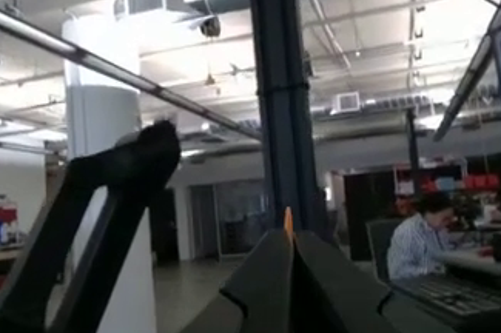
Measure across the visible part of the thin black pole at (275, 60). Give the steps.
Real size ≈ 3.8 cm
Endpoints: (257, 63), (303, 58)
Apparent size = sqrt((303 - 257)^2 + (63 - 58)^2) = 46 px
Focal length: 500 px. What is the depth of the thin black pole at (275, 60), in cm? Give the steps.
Depth = focal length * real size / apparent size = 500 * 3.8 / 46 = 41.3 cm
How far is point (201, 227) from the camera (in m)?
5.06
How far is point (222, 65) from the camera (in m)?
5.25
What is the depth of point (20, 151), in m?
5.61
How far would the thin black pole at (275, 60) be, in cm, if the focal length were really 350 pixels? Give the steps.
Depth = focal length * real size / apparent size = 350 * 3.8 / 46 = 28.9 cm
